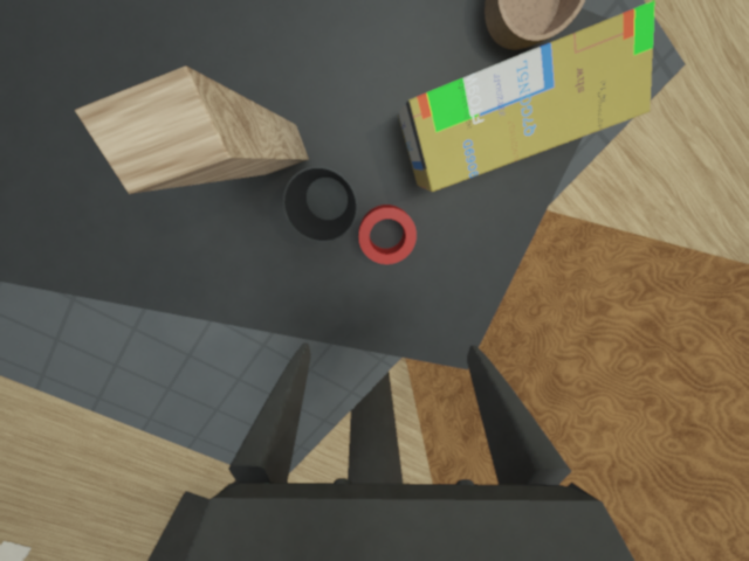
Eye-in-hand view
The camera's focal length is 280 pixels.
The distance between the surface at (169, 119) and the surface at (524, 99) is 19 cm.
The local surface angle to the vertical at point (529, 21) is 90°.
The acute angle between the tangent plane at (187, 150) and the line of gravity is 90°.
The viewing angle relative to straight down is 24°.
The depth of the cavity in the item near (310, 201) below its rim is 4 cm.
